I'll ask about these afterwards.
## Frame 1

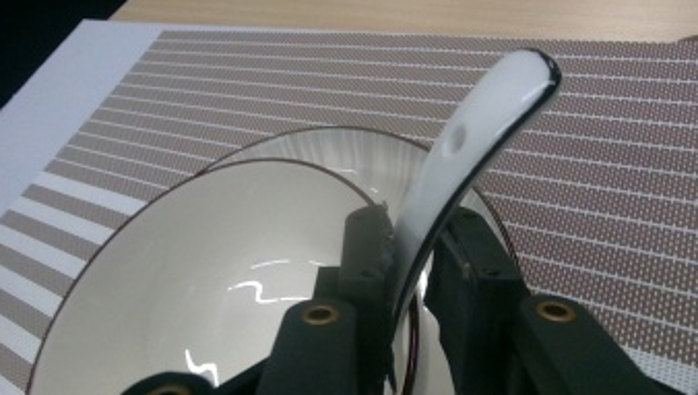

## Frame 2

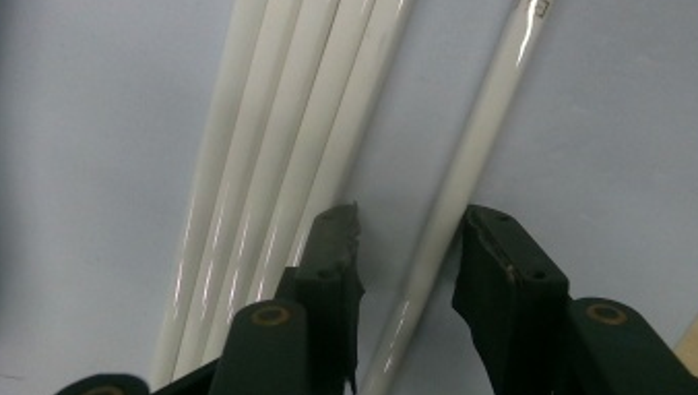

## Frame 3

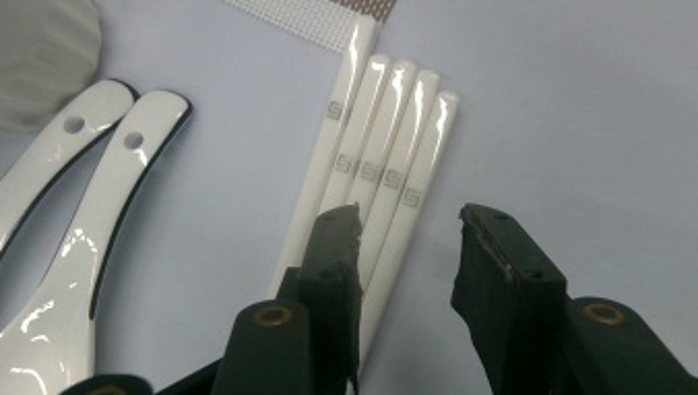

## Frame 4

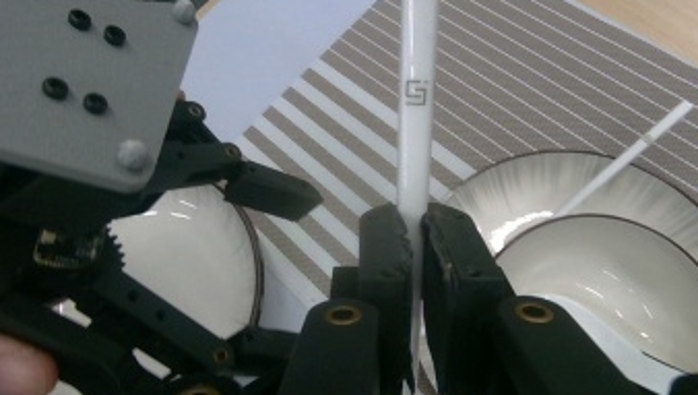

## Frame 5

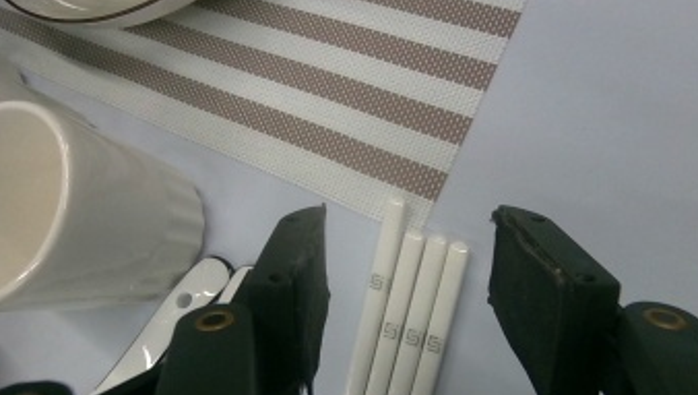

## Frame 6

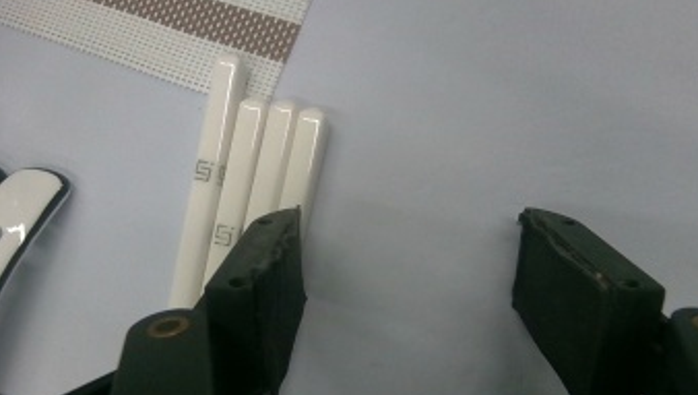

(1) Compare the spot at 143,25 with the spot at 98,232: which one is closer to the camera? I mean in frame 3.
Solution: the spot at 98,232
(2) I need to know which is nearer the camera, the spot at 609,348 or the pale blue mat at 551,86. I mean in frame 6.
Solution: the spot at 609,348
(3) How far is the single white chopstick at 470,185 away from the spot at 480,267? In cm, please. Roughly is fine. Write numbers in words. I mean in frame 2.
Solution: three centimetres
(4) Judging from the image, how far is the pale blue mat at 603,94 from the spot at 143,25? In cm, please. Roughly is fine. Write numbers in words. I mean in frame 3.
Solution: fifteen centimetres
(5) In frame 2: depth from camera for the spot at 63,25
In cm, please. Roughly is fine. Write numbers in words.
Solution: eleven centimetres
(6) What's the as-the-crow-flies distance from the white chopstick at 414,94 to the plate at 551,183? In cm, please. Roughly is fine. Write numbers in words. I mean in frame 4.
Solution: twenty-three centimetres
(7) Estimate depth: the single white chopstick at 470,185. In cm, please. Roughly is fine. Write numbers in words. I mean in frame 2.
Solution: ten centimetres
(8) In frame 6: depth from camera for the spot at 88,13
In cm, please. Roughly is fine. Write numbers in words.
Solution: thirteen centimetres
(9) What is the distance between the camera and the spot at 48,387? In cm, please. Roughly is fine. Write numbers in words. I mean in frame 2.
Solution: twelve centimetres
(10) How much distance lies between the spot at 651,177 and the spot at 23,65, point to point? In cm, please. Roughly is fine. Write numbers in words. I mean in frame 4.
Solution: twenty-nine centimetres
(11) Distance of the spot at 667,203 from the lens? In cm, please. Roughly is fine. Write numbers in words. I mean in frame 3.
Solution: thirteen centimetres
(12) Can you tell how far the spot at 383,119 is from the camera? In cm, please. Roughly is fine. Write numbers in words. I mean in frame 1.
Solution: twenty-five centimetres
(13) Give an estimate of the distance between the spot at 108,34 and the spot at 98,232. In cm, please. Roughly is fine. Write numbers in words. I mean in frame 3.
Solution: seven centimetres
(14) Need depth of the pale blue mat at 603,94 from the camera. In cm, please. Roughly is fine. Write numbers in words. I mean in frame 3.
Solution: thirteen centimetres
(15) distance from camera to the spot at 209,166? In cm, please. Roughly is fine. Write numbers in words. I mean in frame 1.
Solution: twenty-eight centimetres
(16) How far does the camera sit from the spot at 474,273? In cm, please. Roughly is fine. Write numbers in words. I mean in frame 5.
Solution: fifteen centimetres
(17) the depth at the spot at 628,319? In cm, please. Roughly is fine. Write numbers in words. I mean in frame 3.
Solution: seven centimetres
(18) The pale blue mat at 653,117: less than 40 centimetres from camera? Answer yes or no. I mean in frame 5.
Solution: yes
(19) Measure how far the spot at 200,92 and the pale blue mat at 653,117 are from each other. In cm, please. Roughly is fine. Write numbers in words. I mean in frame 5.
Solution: eighteen centimetres
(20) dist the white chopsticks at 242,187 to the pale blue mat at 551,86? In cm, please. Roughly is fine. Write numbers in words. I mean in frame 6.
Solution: eight centimetres
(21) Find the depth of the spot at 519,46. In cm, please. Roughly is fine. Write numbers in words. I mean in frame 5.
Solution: seventeen centimetres
